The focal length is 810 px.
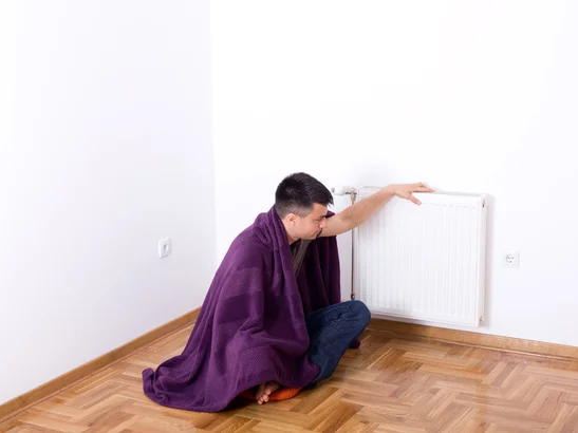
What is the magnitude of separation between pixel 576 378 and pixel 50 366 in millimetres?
2180

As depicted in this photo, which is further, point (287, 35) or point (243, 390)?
point (287, 35)

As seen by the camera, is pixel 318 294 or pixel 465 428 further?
pixel 318 294

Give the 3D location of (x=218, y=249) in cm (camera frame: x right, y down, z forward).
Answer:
(-39, 18, 442)

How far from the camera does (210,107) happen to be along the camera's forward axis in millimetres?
4263

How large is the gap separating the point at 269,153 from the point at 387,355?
47.2 inches

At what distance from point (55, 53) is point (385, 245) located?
1.68m

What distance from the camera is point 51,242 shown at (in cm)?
327

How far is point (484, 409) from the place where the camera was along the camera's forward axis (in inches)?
120

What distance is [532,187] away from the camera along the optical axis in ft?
11.6

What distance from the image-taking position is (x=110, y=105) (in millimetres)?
3543

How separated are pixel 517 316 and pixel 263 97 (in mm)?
1643

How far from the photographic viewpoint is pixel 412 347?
376cm

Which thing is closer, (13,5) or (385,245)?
(13,5)

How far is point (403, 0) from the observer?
3.68 meters

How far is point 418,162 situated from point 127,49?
1.43 m

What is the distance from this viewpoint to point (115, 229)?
3.63m

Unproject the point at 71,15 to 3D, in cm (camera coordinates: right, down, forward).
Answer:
(-89, -82, 329)

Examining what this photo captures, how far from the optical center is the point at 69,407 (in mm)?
3183

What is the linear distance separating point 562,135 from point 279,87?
1.40m

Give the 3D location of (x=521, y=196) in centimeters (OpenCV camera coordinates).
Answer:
(103, -9, 356)
